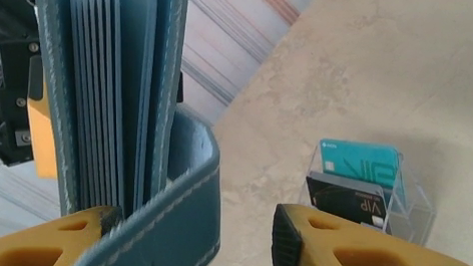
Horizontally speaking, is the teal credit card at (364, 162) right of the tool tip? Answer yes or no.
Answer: Yes
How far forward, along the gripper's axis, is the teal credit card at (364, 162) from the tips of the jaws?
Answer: Approx. 226 millimetres
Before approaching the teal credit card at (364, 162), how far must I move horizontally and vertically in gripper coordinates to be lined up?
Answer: Right 153 millimetres / down 160 millimetres
